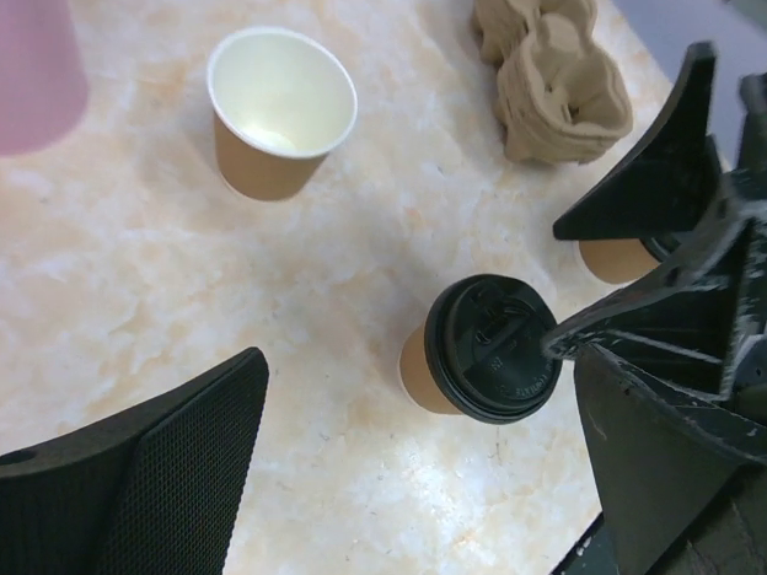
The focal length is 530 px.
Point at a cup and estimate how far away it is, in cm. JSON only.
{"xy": [283, 97], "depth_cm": 36.6}
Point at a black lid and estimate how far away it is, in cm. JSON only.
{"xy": [489, 320], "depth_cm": 32.0}
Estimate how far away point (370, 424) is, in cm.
36.6
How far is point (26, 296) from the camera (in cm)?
30.6
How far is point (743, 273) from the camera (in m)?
0.178
